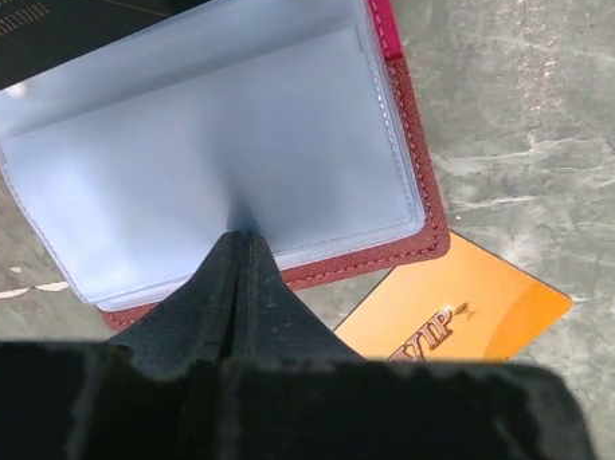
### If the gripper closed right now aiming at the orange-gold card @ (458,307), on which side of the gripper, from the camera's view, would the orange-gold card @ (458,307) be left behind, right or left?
Right.

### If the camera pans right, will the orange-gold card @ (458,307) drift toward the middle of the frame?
Yes.

